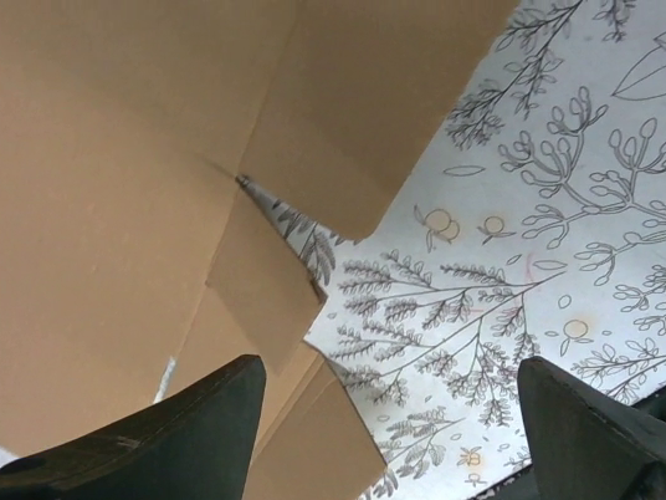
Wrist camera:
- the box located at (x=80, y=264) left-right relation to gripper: left
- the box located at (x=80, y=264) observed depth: 26 centimetres
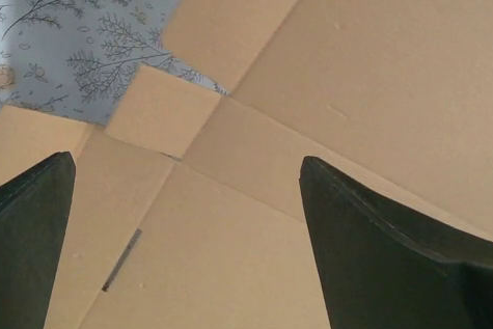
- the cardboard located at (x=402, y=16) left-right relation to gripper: right
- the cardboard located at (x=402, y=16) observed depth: 25 centimetres
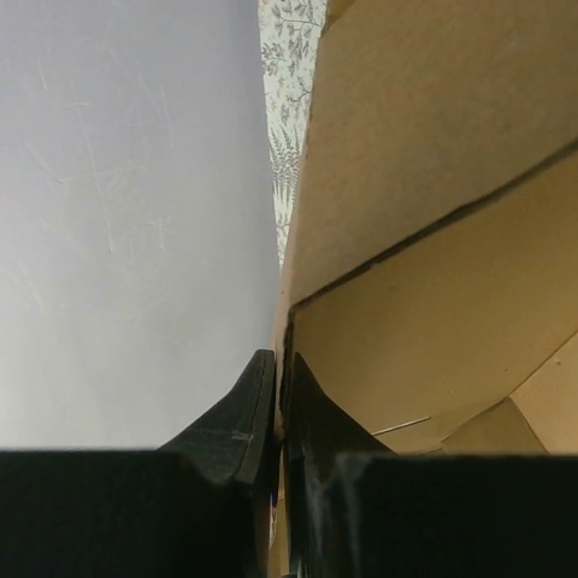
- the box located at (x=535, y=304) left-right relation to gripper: right
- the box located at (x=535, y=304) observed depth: 22 centimetres
